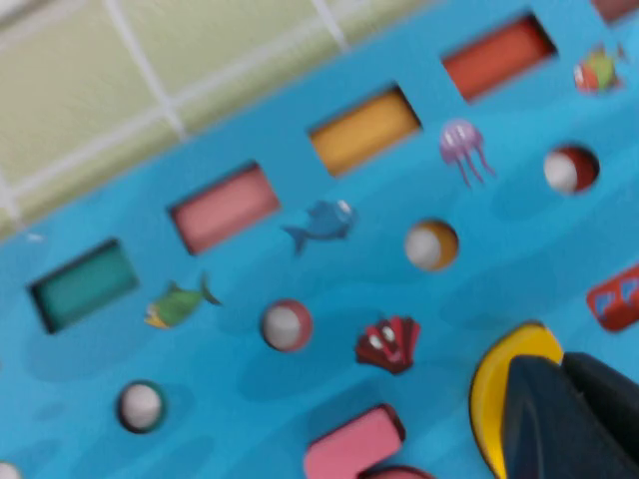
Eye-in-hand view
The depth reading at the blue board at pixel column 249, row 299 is 14.2 cm.
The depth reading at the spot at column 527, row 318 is 13.8 cm.
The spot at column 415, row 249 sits 14.4 cm from the camera.
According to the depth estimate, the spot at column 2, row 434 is 14.1 cm from the camera.
